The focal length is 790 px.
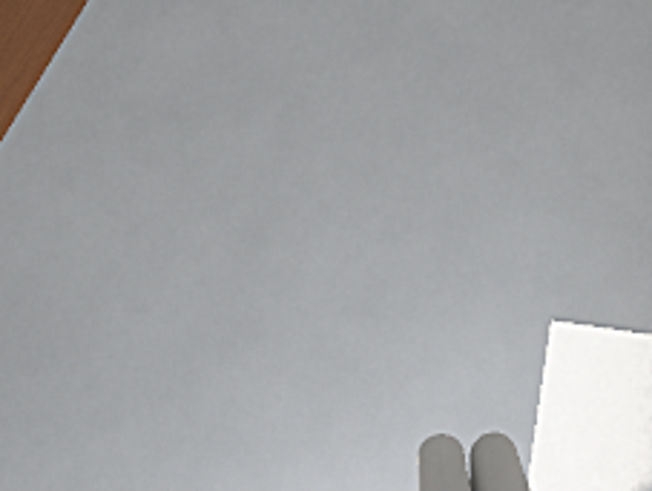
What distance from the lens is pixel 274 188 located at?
471 millimetres

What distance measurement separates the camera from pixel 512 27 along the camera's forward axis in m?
0.458

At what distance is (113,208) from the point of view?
1.642ft

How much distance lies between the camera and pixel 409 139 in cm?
45.4

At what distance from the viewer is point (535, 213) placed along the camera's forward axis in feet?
1.361

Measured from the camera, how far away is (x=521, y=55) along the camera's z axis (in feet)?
1.477

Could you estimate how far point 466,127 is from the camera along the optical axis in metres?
0.445

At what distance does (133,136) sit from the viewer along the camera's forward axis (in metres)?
0.515

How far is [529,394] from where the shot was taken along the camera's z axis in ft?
1.261
